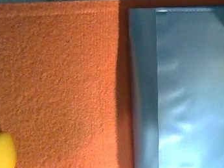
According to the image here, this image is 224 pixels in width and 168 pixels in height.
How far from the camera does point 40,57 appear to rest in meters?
0.102

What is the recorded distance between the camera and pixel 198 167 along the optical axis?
12.7 centimetres

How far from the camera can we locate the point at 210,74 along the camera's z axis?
0.118 m

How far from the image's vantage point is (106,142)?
120 millimetres

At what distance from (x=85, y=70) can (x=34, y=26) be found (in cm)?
2.7

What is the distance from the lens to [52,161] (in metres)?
0.114

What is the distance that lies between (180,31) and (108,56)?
1.32 inches

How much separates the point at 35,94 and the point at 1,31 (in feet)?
0.090

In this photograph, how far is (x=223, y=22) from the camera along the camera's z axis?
114mm

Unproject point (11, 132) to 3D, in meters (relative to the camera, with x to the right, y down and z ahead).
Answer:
(-0.040, 0.019, 0.106)

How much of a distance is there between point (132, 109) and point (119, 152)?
2.1 cm

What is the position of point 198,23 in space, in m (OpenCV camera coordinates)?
(0.040, -0.028, 0.110)

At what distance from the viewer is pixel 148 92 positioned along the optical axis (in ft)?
0.372

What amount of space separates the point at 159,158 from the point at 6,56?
81 mm

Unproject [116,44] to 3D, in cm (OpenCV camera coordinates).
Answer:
(0.2, -1.7, 11.0)

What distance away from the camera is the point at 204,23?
0.111m

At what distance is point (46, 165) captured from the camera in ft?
0.373

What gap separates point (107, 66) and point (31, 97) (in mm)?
33
